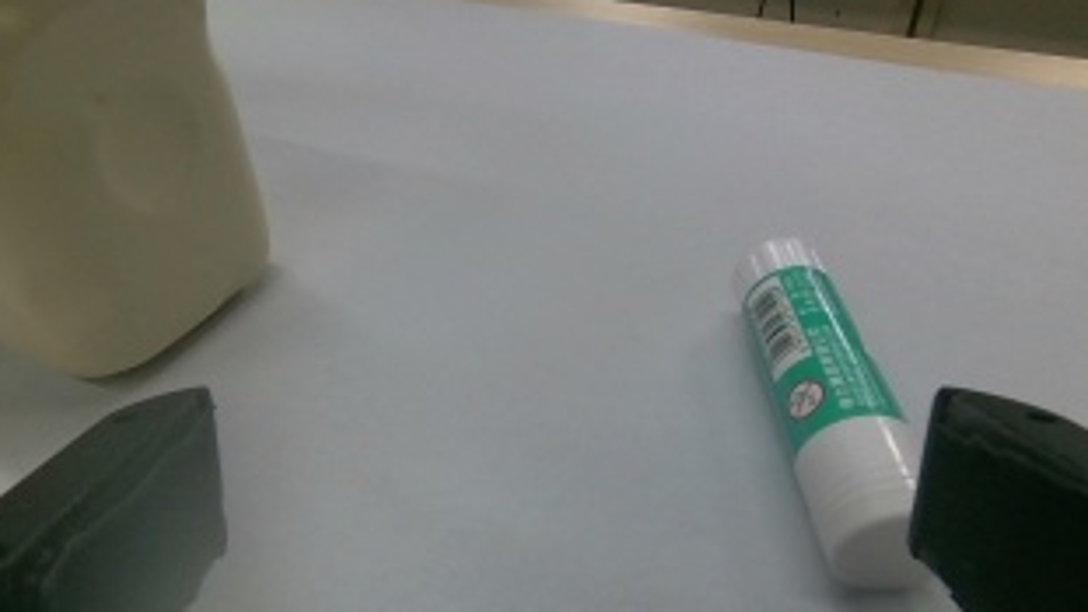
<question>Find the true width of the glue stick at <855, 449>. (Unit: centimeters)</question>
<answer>2.4 centimeters</answer>
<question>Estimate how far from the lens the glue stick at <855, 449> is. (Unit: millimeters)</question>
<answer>152 millimeters</answer>
